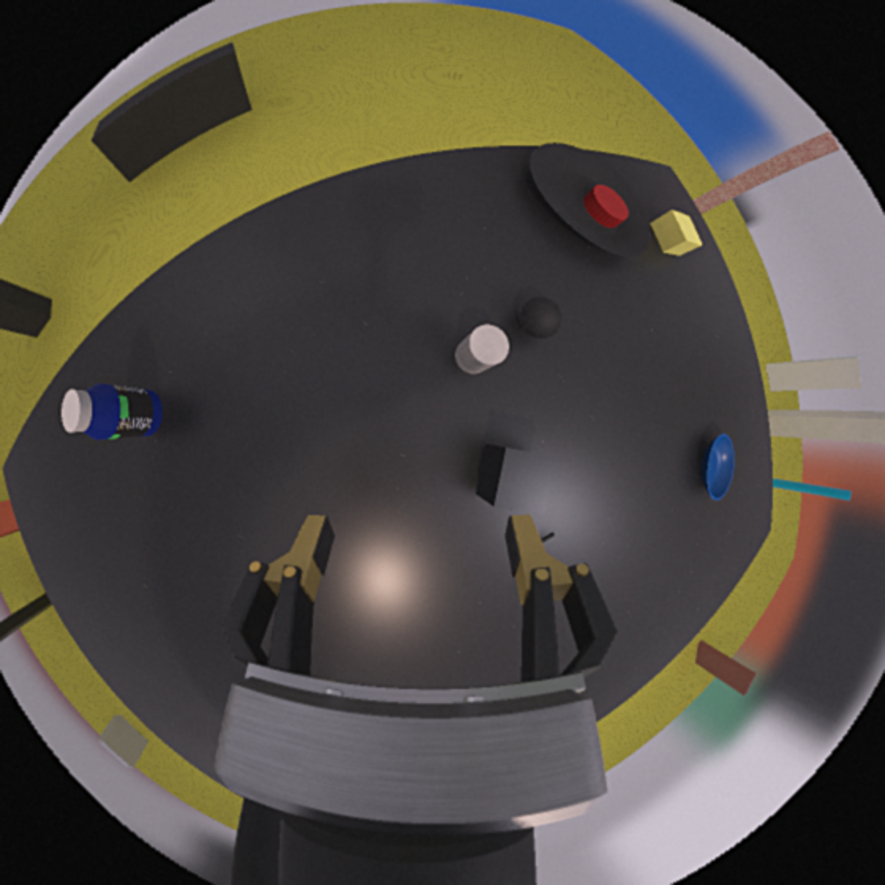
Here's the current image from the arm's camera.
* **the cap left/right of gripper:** right
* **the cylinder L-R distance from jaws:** right 41 mm
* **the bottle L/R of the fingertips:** left
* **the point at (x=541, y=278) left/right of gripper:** right
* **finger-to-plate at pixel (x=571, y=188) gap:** 416 mm
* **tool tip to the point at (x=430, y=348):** 173 mm
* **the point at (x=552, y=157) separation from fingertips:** 438 mm
